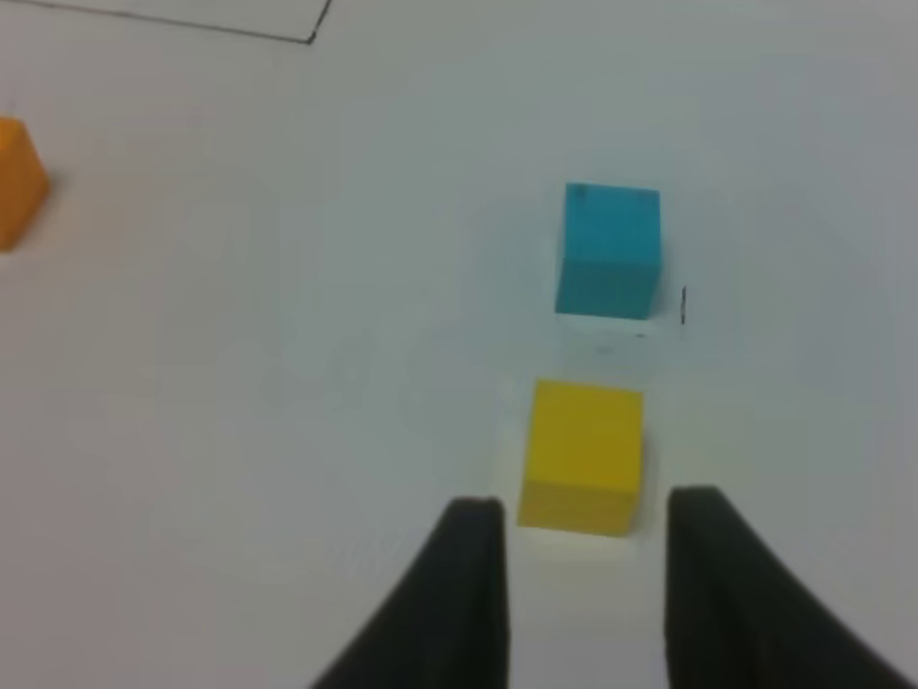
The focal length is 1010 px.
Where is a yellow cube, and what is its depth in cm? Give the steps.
Pixel: (581, 448)
Edges: (576, 531), (594, 386)
Span in the image = sqrt((594 - 576)^2 + (531 - 386)^2) = 146 px
Physical span ≈ 5.3 cm
Distance = focal length * physical span / span in the image = 1010 * 5.3 / 146 = 36.7 cm
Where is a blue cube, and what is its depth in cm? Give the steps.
Pixel: (607, 246)
Edges: (607, 315), (617, 188)
Span in the image = sqrt((617 - 607)^2 + (315 - 188)^2) = 127 px
Physical span ≈ 5.4 cm
Distance = focal length * physical span / span in the image = 1010 * 5.4 / 127 = 42.9 cm
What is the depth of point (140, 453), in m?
0.38
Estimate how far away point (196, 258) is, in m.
0.44
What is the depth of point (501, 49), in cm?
54.1
